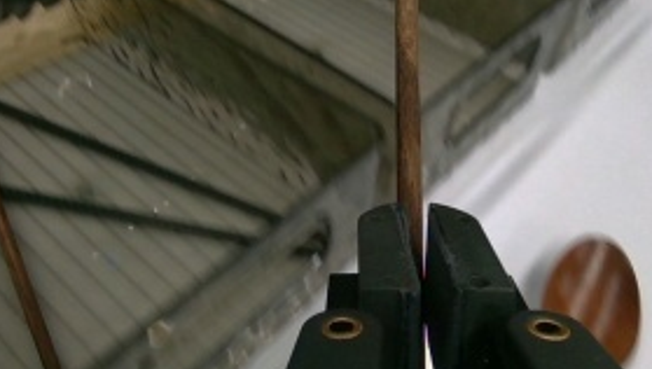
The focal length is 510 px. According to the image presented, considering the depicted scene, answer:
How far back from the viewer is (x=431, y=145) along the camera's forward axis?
23.2 centimetres

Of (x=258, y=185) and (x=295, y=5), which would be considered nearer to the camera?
(x=258, y=185)

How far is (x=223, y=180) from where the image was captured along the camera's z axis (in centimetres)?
27.4

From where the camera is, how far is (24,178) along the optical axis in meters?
0.275

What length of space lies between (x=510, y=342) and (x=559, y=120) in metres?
0.281

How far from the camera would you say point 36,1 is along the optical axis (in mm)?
327

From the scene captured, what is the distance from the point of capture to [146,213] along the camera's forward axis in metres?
0.260

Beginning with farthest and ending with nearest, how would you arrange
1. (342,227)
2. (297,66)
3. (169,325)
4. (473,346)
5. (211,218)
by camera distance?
(211,218)
(297,66)
(342,227)
(169,325)
(473,346)

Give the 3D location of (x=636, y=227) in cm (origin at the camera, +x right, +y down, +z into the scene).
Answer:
(16.7, 2.3, 25.7)

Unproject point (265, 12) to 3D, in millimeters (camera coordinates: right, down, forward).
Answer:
(-43, -125, 381)

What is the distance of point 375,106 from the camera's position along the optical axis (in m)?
0.210

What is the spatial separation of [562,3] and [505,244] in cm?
12.7

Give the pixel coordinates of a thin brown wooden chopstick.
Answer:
[410, 99]

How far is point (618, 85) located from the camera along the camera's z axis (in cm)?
33.5

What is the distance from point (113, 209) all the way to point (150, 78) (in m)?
0.095

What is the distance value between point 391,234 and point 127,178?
0.216 meters

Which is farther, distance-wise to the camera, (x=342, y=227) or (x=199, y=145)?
(x=199, y=145)

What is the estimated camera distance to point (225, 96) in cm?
26.6
